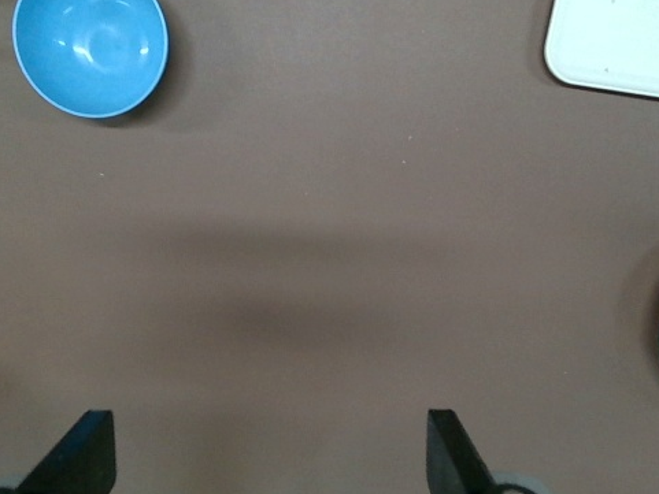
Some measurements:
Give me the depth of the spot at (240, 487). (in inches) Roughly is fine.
About 24 in from the camera.
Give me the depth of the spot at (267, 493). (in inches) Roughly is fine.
About 24 in from the camera.
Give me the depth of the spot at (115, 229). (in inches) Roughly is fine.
About 21 in from the camera.
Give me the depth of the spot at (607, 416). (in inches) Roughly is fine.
About 24 in from the camera.
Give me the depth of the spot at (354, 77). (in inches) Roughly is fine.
About 20 in from the camera.
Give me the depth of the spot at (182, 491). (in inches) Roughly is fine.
About 24 in from the camera.
